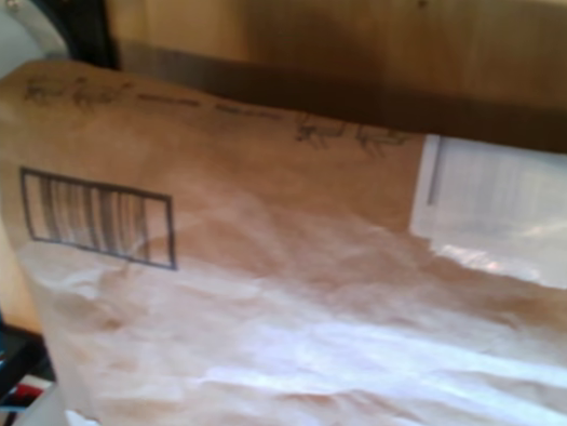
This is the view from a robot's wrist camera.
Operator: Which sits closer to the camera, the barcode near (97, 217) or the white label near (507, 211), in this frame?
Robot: white label
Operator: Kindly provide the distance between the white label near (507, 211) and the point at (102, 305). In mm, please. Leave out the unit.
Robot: 205
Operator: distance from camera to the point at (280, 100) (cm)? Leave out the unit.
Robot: 34.3
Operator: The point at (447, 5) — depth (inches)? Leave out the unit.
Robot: 11.3
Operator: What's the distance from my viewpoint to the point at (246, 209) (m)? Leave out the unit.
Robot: 0.258
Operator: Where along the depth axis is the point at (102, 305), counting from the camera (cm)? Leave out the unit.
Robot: 33.5
